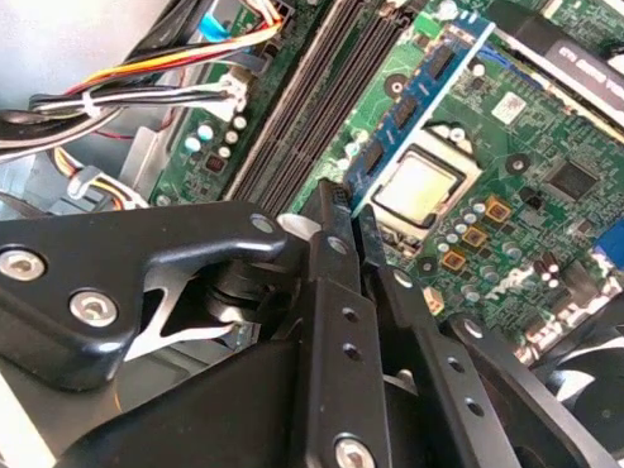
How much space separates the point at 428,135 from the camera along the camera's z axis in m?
0.25

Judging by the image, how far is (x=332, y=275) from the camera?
11.3 cm

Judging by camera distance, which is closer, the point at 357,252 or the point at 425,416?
the point at 425,416

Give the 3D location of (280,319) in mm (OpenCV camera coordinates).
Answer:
(-7, 20, 115)

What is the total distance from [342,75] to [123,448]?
20.4 centimetres

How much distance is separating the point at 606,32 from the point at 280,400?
0.753 ft

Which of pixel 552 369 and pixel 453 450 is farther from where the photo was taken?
pixel 552 369

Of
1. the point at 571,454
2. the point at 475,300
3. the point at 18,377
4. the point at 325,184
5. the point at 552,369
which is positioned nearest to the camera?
the point at 18,377

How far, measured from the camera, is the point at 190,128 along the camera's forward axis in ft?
0.84

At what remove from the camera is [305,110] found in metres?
0.24

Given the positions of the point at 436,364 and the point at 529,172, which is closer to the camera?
the point at 436,364

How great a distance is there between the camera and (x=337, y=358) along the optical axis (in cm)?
8.2

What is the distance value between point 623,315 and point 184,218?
0.708 feet

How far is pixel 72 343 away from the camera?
6.7 centimetres

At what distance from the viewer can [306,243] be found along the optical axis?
0.13 m

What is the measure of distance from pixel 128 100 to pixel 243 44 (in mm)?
50

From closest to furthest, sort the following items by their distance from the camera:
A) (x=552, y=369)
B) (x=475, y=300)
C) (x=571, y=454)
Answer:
(x=571, y=454)
(x=552, y=369)
(x=475, y=300)

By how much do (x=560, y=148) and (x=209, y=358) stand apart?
258mm

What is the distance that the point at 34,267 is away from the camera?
0.07 meters

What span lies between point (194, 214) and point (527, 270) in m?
0.24

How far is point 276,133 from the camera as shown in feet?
0.82

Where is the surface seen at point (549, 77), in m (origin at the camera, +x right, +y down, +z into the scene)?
(0.079, -0.052, 0.170)

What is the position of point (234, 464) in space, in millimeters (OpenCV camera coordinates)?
(-10, 30, 64)
